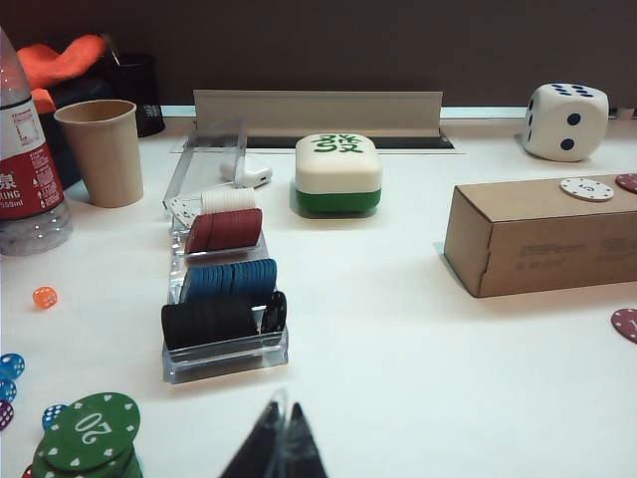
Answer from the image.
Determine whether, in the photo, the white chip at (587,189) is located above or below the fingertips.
In the photo, the white chip at (587,189) is above the fingertips.

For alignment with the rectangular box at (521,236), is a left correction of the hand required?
nope

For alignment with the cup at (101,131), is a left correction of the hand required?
yep

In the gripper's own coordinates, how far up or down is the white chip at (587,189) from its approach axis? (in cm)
Move the gripper 5.8 cm down.

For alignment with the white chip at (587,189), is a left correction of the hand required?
nope

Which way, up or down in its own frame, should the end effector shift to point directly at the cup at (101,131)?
The gripper should go down.

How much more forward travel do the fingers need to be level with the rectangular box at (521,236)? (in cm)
22.2 cm in the pointing direction.

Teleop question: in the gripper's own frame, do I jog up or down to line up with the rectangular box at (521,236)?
Shift down.

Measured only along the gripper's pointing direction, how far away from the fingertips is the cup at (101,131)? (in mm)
The cup at (101,131) is 348 mm ahead.

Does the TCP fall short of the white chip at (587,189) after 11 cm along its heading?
yep

